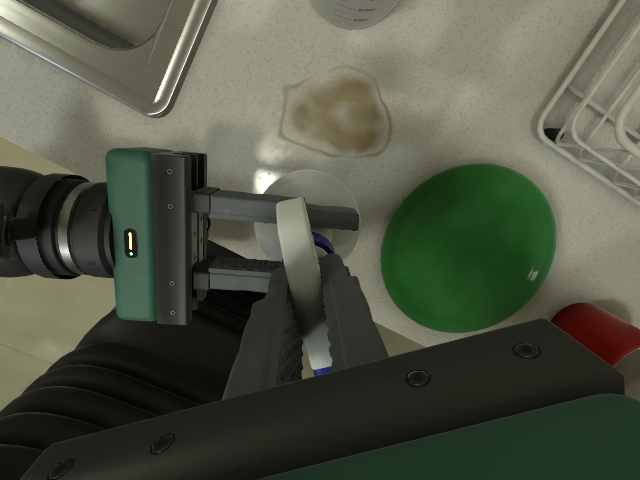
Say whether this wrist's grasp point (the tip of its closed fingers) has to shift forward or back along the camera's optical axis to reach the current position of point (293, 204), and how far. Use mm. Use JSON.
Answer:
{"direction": "back", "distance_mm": 24}

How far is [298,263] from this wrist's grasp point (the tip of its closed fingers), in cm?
4.1

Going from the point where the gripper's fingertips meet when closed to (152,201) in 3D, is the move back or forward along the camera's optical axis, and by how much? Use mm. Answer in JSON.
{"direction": "forward", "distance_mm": 22}

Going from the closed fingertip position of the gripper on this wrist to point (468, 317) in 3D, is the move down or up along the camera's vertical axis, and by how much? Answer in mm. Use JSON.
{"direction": "down", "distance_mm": 72}

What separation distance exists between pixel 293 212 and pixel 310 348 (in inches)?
2.42

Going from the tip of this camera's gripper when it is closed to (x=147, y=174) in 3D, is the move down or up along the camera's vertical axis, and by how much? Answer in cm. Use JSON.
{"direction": "up", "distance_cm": 6.0}

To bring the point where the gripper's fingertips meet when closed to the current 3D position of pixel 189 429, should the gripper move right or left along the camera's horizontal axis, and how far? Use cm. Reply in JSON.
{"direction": "left", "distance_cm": 2.1}

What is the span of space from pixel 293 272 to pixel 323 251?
52mm

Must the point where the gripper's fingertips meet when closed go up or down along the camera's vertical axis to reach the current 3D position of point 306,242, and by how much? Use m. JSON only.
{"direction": "up", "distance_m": 0.021}

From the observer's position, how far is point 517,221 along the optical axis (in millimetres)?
387

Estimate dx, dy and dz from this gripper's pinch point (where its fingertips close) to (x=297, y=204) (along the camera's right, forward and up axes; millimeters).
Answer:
(-6, -25, 38)

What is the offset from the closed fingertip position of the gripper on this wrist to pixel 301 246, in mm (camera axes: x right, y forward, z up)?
(-3, -39, 19)

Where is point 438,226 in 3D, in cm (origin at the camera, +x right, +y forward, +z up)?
(13.4, 38.8, 1.5)

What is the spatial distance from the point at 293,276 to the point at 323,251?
0.171ft

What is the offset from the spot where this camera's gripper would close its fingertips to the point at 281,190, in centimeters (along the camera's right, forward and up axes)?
(-2.6, 9.1, 6.2)

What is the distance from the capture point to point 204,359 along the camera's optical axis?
0.504m

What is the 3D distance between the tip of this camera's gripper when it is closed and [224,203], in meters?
0.079

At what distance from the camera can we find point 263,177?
1.216ft

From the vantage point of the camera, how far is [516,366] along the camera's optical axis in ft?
0.199

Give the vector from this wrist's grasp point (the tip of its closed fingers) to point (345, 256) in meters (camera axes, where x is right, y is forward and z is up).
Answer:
(0.027, 0.113, 0.008)
